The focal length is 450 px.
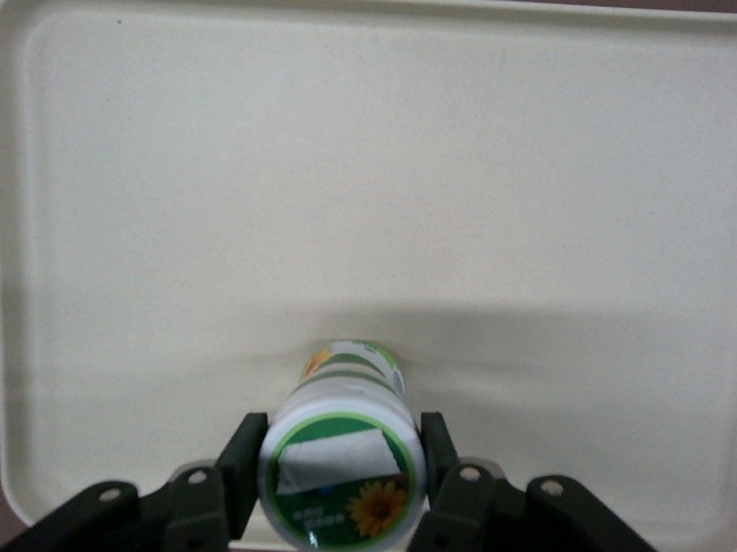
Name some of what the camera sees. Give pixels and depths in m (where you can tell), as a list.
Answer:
- green gum (347,454): 0.137 m
- tray floor (369,173)

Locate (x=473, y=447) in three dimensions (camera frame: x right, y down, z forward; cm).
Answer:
(5.2, 8.9, 23.0)

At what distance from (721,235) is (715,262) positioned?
14 mm

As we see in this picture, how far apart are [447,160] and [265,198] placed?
0.294 feet

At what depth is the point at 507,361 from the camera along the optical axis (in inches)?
8.85

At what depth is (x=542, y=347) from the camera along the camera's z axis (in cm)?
22.4

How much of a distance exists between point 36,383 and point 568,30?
31.3 centimetres

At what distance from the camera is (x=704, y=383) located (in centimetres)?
22.6

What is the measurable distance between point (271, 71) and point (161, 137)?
61 millimetres

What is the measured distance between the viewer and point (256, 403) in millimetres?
226

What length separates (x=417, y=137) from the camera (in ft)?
0.697

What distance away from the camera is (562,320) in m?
0.223

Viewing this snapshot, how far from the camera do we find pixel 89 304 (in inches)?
8.64

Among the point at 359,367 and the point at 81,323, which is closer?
the point at 359,367

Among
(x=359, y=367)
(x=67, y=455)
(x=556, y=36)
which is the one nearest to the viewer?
(x=359, y=367)

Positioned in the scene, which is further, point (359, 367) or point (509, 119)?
point (509, 119)

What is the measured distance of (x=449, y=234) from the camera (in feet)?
0.714

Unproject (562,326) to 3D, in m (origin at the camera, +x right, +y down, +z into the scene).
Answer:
(0.095, 0.025, 0.223)
